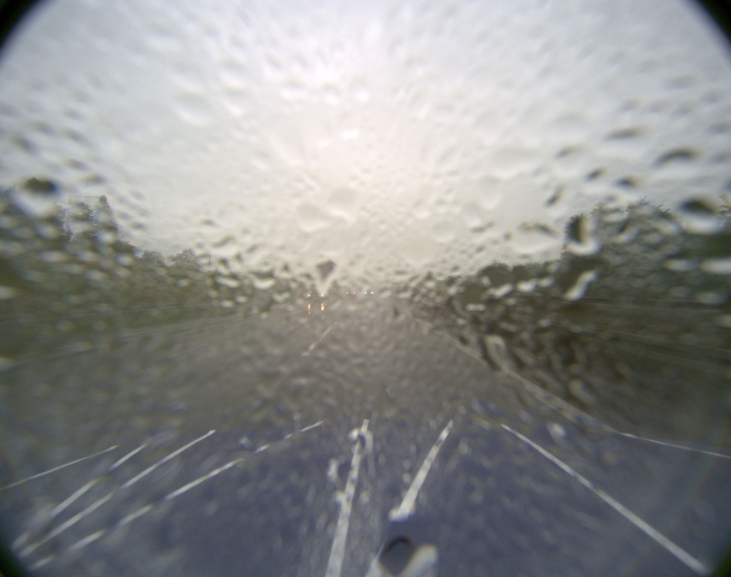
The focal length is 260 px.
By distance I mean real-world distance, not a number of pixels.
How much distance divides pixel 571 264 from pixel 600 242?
4299 millimetres

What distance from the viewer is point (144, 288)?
20086 millimetres

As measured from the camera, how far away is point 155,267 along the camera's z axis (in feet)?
74.4

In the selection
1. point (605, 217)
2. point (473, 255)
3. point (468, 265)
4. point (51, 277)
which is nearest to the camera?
point (468, 265)

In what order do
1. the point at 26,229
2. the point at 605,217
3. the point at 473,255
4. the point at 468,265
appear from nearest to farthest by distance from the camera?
the point at 468,265, the point at 473,255, the point at 605,217, the point at 26,229

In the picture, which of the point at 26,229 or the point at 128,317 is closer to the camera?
the point at 128,317

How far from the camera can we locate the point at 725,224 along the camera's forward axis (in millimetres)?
20100

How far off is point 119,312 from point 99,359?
848 cm

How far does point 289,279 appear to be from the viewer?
67.0m

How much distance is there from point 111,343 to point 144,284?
14.8m

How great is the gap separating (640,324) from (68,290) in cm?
2350

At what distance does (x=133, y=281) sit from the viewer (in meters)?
20.2

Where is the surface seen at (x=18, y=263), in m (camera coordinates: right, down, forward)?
(-20.56, -1.67, 15.15)

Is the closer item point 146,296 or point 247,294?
point 146,296

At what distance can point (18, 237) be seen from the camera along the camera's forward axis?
5893cm

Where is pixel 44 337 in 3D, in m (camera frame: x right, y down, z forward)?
(-12.35, 1.74, 9.82)

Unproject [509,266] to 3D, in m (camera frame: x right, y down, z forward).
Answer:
(32.91, -5.73, 59.10)

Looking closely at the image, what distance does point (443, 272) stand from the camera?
288 centimetres

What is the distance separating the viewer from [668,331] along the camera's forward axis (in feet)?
11.7

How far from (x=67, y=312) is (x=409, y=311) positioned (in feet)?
61.5

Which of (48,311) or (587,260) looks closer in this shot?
(48,311)

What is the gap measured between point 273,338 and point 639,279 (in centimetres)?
3854

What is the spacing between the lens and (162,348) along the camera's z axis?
7.29m
